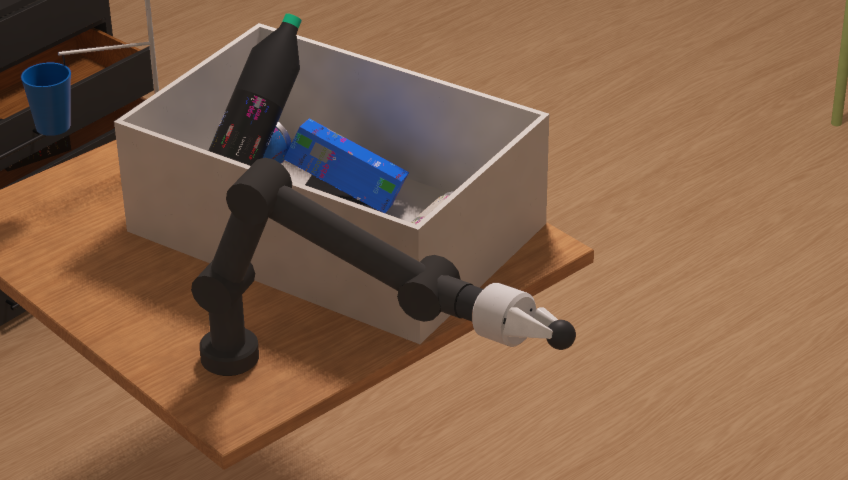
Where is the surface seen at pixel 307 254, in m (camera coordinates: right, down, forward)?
(-0.187, 0.023, 3.171)

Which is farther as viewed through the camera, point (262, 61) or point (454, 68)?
point (454, 68)

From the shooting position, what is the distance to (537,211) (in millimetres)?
3357

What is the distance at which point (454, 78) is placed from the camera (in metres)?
5.37

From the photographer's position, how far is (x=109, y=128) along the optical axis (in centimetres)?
463.8

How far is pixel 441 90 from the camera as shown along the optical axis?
3.37m

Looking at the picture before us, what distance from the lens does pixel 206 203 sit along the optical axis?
324.7 cm

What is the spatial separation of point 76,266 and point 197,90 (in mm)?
377

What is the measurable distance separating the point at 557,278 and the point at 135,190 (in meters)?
0.72

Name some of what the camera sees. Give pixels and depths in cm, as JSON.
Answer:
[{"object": "cup", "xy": [49, 97], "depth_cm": 329.9}, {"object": "box", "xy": [346, 165], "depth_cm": 337.6}]

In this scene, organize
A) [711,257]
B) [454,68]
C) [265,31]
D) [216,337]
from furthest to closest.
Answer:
[454,68] > [711,257] > [265,31] > [216,337]

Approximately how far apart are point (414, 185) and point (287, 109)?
290mm

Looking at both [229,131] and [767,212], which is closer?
[229,131]

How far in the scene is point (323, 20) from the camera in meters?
5.65

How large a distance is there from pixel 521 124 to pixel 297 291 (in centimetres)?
46.9

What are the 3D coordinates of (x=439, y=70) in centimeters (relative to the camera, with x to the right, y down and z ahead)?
(4.2, -46.3, 540.4)

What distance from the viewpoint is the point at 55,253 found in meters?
3.35

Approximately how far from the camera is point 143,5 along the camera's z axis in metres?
5.73
